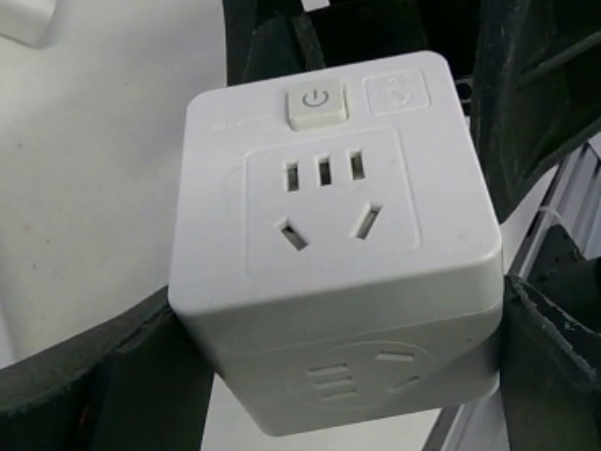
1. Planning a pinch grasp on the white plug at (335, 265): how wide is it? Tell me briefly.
Maybe 0.057 m.
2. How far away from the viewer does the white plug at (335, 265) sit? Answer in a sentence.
Its depth is about 0.109 m.
